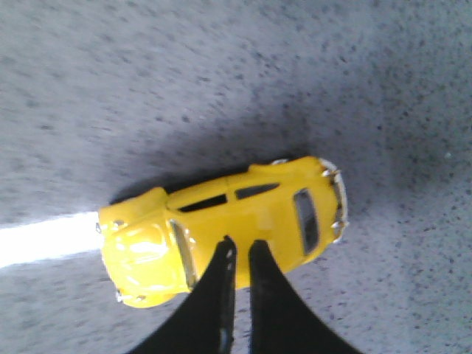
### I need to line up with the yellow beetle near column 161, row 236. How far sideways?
1.2 in to the left

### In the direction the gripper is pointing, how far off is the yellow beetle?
roughly 0.8 in

